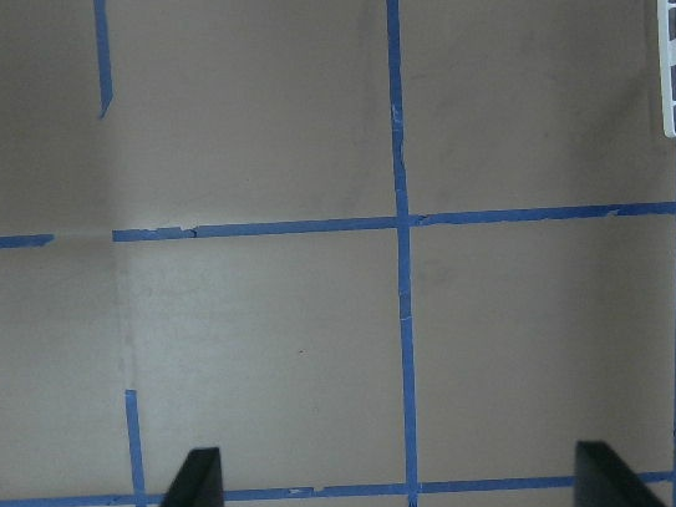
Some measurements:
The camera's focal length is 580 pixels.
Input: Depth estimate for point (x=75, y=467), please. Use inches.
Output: Close to 20.7 inches.
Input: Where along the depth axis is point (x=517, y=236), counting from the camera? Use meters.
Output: It's roughly 0.491 meters from the lens.
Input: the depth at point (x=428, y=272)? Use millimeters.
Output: Maybe 497 millimeters.
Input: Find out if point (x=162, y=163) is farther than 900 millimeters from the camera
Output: no
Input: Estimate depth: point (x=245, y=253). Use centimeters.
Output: Depth: 50.1 centimeters.
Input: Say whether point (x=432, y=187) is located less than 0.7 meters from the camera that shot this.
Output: yes
